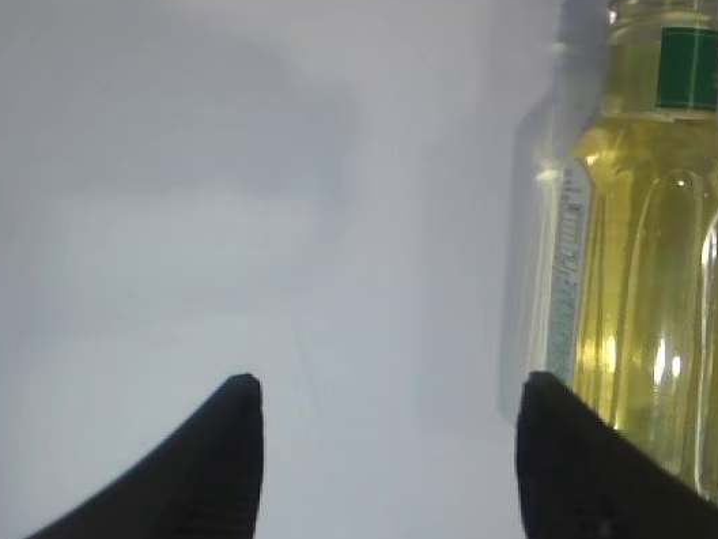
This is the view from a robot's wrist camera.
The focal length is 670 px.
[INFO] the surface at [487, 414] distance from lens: 30.3 cm
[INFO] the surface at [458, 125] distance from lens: 28.4 cm
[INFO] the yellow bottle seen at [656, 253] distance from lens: 22.6 cm
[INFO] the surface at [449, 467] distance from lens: 30.8 cm
